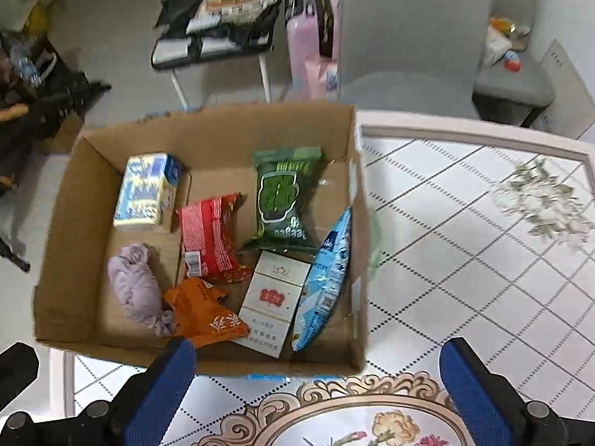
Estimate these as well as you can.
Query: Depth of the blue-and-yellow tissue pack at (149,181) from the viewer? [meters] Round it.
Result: 0.34 m
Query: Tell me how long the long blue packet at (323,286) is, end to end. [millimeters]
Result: 146 mm
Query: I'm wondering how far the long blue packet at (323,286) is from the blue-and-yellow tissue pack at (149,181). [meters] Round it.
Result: 0.24 m
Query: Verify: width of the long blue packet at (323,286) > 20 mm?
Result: yes
